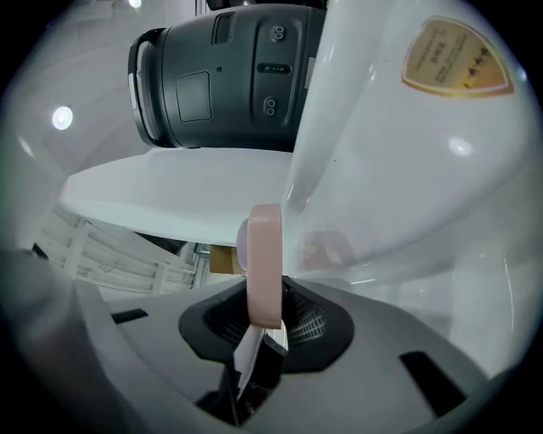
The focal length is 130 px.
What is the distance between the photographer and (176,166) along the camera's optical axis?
0.318 meters

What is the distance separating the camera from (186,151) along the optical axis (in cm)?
36.2

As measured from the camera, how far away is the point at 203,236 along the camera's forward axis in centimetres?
37.7

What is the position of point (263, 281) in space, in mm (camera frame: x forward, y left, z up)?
(84, 6, -46)

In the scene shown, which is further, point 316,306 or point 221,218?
point 221,218

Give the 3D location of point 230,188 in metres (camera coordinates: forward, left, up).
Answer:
(0.287, 0.098, 0.065)

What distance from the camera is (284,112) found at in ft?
1.072

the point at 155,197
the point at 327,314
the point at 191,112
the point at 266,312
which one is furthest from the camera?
the point at 191,112

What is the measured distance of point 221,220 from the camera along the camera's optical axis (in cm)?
28.4

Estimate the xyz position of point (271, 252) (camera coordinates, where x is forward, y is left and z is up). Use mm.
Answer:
(89, 1, -26)

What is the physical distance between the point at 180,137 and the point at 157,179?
0.221 m

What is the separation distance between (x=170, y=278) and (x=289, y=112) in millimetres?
3420

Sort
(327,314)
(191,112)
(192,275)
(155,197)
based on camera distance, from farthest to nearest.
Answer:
1. (192,275)
2. (191,112)
3. (155,197)
4. (327,314)

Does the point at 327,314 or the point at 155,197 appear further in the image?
the point at 155,197

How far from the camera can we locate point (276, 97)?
0.967ft

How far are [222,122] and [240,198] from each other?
0.298m

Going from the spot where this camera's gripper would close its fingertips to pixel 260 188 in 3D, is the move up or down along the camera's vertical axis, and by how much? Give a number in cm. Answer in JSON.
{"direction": "up", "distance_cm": 11.8}

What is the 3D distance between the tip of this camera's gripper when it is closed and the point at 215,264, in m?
1.285

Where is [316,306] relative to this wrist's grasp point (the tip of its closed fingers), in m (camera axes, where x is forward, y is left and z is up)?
(-0.044, -0.033, 0.001)

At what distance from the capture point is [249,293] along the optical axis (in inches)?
3.24

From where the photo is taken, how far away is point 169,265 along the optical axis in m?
2.050

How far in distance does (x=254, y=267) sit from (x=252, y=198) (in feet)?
0.679

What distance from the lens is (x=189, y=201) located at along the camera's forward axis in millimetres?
263

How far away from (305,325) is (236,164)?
0.365 meters

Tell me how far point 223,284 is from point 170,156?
18.98 inches

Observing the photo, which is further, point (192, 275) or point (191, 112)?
point (192, 275)

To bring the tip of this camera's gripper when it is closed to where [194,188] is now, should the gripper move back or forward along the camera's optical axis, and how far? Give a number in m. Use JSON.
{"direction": "forward", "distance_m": 0.173}
